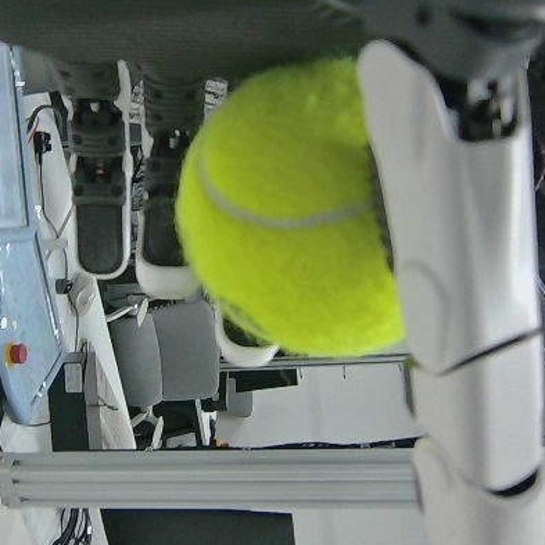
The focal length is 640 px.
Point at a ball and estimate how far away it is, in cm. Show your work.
Position in the image: (276, 212)
Opposite edges: (253, 76), (303, 352)
Apparent size = √((303 - 253)² + (352 - 76)²) = 280 px
Physical size ≈ 4.7 cm
Distance from the camera = focal length · physical size / apparent size = 640 · 4.7 / 280 = 10.7 cm
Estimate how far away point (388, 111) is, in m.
0.076
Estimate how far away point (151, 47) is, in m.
0.096
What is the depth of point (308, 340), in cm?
10.9
